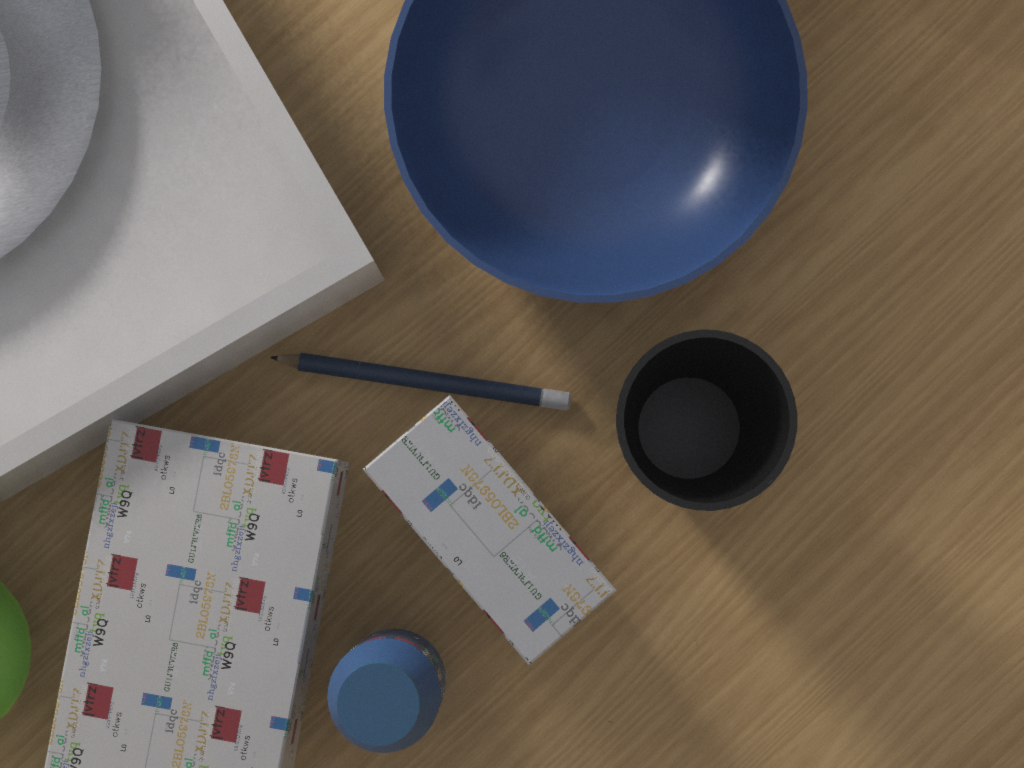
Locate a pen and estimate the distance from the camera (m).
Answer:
(427, 380), 0.922 m

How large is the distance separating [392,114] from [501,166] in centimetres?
6.4

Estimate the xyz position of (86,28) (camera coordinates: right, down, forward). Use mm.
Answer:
(-176, -147, 919)

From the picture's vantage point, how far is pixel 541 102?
932 millimetres

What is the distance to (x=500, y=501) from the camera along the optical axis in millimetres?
755

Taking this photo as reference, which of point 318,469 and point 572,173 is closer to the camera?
point 318,469

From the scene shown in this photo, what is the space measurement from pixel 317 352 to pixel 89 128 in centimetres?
13.2

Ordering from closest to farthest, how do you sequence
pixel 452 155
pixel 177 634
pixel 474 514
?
1. pixel 474 514
2. pixel 177 634
3. pixel 452 155

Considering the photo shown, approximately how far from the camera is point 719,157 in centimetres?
92.3

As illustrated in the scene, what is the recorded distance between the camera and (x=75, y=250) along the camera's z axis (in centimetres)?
93.0

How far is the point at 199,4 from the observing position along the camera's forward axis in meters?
0.86

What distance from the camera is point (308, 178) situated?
33.81 inches

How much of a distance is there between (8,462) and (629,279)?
25.7 centimetres

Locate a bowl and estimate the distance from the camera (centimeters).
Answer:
[595, 134], 93.1 centimeters

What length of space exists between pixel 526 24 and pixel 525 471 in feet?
0.61

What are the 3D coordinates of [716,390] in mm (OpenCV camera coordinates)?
(85, 3, 925)

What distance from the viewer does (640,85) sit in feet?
3.06

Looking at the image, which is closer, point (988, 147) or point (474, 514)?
point (474, 514)

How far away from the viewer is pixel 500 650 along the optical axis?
0.92m
